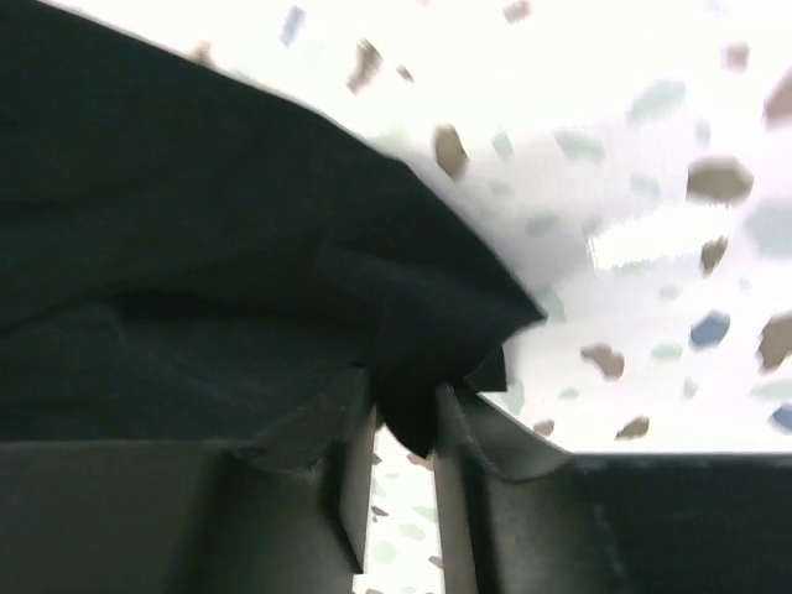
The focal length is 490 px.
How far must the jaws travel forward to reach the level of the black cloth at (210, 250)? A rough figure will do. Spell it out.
three inches
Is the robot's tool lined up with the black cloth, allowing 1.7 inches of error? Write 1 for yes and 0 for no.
0
